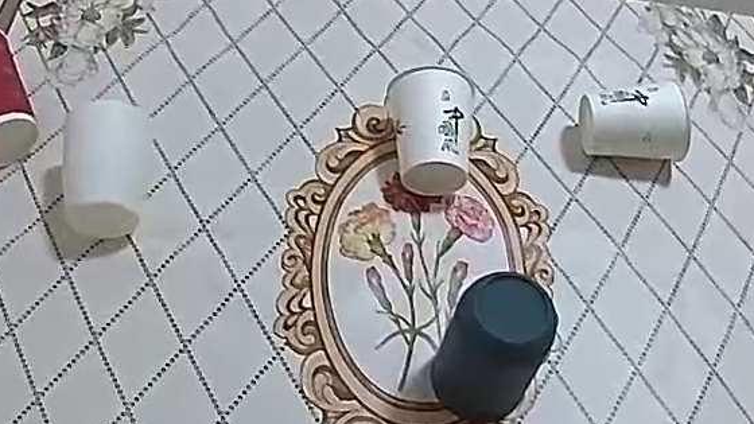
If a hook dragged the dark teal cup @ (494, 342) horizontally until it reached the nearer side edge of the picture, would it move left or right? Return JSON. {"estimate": "right"}
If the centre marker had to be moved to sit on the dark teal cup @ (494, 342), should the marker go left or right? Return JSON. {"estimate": "right"}
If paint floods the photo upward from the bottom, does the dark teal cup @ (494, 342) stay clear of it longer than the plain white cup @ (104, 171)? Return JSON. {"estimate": "no"}
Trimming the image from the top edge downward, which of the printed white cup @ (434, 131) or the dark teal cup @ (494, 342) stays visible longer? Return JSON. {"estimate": "the dark teal cup"}
